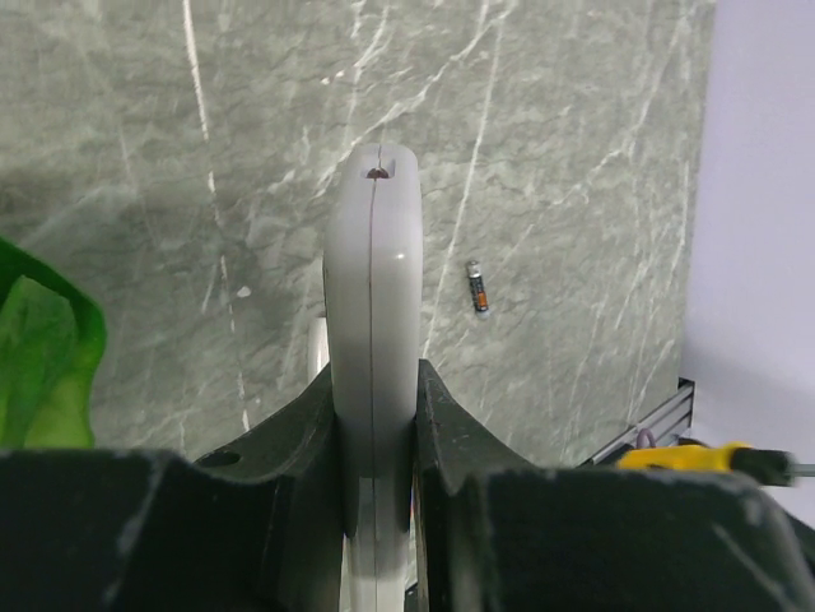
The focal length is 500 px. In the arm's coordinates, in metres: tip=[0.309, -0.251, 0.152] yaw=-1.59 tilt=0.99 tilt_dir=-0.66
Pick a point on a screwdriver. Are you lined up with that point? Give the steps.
Screwdriver: pixel (773, 468)
Going straight down, the gripper lands at: (213, 312)
Offset right in the image ≈ 0.110 m
Offset up in the image ≈ -0.039 m
Image right, in the arm's axes = (cos(yaw), sin(yaw)) = (cos(-1.59), sin(-1.59)) = (-0.019, -1.000)
Image up, in the arm's axes = (-sin(yaw), cos(yaw)) = (1.000, -0.019)
Move = offset right × image right + offset up × image up = 0.110 × (-0.019, -1.000) + (-0.039) × (1.000, -0.019) = (-0.041, -0.109) m
Target = tip + move = (0.309, -0.251) + (-0.041, -0.109) = (0.268, -0.360) m
Distance to move = √((-0.041)² + (-0.109)²) = 0.116 m
Lined up (within 0.02 m)? 0.116 ≥ 0.02, so no
